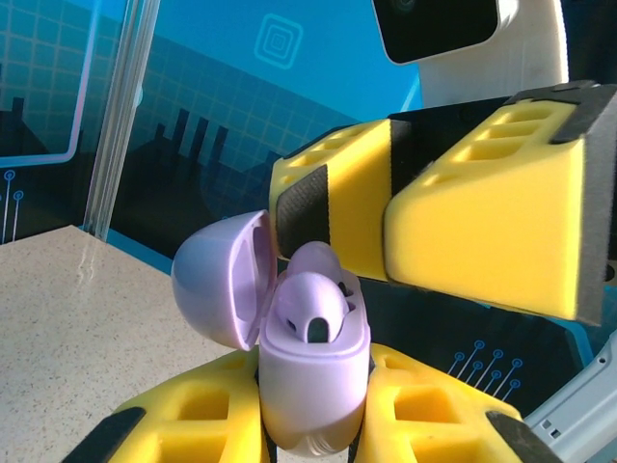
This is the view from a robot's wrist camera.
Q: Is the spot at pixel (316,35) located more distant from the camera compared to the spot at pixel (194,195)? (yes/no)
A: no
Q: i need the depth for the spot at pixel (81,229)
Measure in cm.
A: 80 centimetres
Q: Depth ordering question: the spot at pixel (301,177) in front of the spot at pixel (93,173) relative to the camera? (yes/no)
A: yes
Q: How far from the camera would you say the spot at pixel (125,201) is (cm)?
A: 80 centimetres
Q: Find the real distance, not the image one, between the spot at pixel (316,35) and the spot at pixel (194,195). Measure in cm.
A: 38 centimetres
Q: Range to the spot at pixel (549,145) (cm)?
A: 7 centimetres
